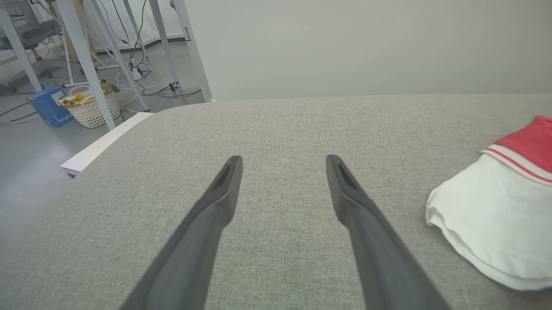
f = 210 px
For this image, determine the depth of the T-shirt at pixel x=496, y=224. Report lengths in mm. 156 mm
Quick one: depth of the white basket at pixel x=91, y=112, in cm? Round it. 106 cm
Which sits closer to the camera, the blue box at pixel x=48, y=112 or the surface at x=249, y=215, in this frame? the surface at x=249, y=215
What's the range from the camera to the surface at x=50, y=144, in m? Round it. 1.05 m
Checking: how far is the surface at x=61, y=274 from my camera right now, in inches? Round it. 7 in
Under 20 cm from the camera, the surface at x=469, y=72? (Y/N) N
